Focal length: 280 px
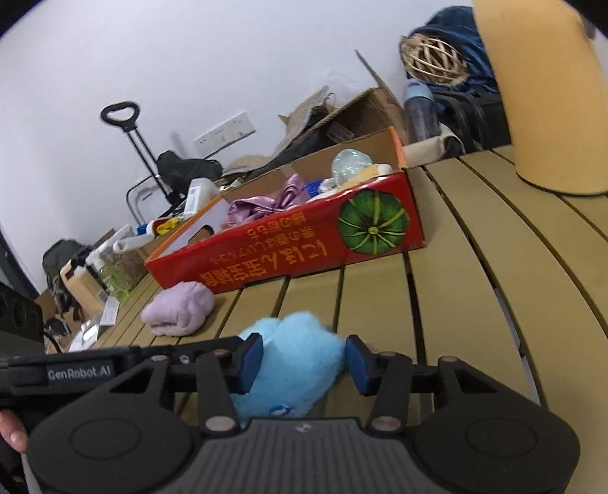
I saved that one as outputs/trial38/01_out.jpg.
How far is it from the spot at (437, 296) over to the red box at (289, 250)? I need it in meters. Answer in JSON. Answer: {"result_m": 0.14}
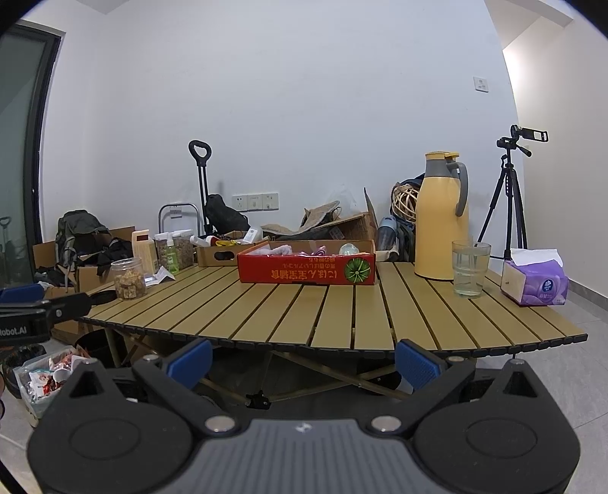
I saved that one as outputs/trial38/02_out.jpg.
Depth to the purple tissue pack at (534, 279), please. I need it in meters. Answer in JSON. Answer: {"result_m": 0.41}
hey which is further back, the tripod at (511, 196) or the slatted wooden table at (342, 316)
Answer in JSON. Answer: {"result": "tripod"}
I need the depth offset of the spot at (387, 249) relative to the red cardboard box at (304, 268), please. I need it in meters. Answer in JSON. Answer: {"result_m": 0.30}
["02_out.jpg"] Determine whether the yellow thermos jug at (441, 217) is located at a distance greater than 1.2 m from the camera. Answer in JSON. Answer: {"result": false}
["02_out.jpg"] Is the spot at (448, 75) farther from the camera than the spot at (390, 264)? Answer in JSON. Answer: {"result": true}
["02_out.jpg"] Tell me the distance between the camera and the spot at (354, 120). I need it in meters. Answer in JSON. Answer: {"result_m": 1.26}
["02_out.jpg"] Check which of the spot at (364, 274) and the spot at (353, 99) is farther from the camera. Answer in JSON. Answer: {"result": "spot at (353, 99)"}
